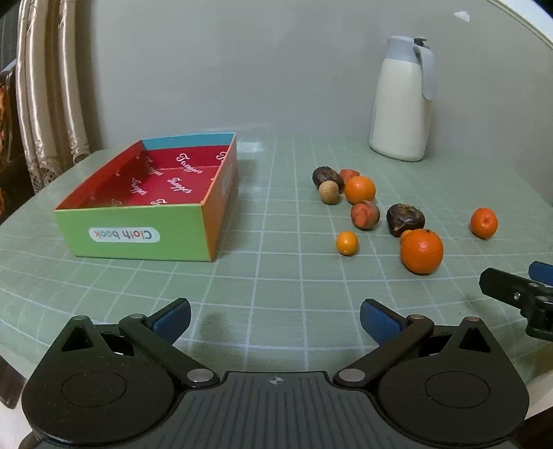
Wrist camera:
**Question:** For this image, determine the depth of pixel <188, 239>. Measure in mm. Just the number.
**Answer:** 207

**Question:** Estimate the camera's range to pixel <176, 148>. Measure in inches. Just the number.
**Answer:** 15.1

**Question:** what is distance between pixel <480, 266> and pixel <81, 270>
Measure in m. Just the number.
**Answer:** 0.416

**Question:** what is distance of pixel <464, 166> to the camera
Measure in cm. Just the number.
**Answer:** 48.7

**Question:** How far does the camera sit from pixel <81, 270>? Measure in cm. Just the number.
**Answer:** 20.1

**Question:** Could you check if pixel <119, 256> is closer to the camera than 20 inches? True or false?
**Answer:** true

